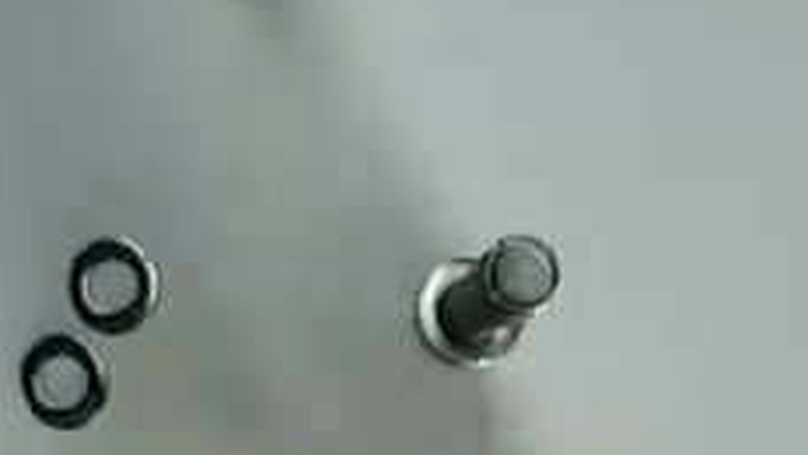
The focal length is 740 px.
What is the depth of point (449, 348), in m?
0.135
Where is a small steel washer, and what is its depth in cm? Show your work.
Location: (113, 253)
Edge pixels: (115, 239), (115, 334)
Span in pixels = 334 - 239 = 95 px
True span: about 1.9 cm
Depth = focal length * true span / span in pixels = 740 * 1.9 / 95 = 14.8 cm
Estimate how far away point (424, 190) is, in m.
0.146
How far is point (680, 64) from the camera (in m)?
0.154
